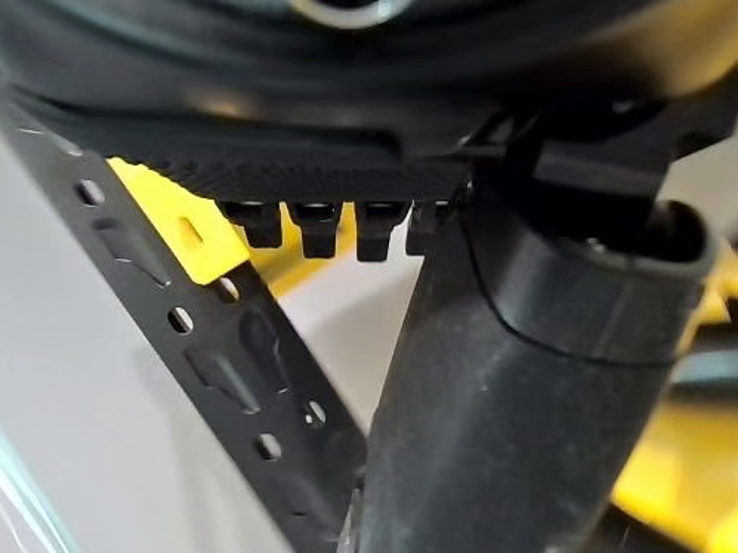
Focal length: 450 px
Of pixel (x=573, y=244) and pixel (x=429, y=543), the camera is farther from pixel (x=429, y=543).
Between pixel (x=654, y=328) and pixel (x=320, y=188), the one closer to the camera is pixel (x=654, y=328).
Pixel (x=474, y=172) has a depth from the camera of 6cm.
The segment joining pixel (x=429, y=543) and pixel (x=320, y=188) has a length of 7cm.
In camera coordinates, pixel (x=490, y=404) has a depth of 6cm.
